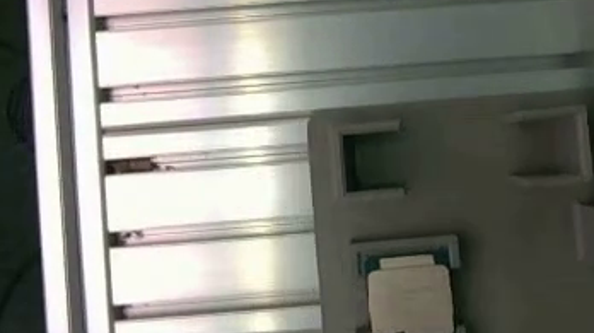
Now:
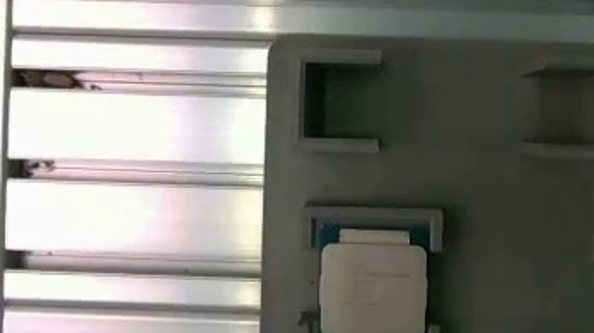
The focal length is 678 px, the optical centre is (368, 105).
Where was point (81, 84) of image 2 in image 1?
[158, 166]
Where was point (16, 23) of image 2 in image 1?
[103, 124]
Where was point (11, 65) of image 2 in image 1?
[103, 158]
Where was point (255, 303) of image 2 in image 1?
[316, 325]
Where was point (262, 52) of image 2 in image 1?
[297, 126]
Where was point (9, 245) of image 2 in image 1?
[115, 301]
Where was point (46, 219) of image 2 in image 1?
[142, 277]
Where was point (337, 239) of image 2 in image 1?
[378, 267]
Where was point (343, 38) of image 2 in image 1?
[364, 108]
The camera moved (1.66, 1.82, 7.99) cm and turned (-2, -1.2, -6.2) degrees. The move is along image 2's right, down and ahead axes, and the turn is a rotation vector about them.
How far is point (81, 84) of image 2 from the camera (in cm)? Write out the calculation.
In image 1: (158, 166)
Lens distortion: small
With the camera's turn undone = (158, 166) rotated by (2, 1.2, 6.2) degrees = (170, 120)
Disparity in x = 170 - 81 = 89 px
Pixels from centre = 170 - 368 = -198 px
Depth = (focal length * move right - pixels from centre * move ahead) / disparity = (678 * 1.66 - (-198) * 7.99) / 89 = (1125.48 - (-1582.02)) / 89 = 2707.5 / 89 = 30.4 cm
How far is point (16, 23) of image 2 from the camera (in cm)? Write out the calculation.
In image 1: (103, 124)
Lens distortion: small
With the camera's turn undone = (103, 124) rotated by (2, 1.2, 6.2) degrees = (120, 73)
Disparity in x = 120 - 16 = 104 px
Pixels from centre = 120 - 368 = -248 px
Depth = (focal length * move right - pixels from centre * move ahead) / disparity = (678 * 1.66 - (-248) * 7.99) / 104 = (1125.48 - (-1981.52)) / 104 = 3107 / 104 = 29.9 cm
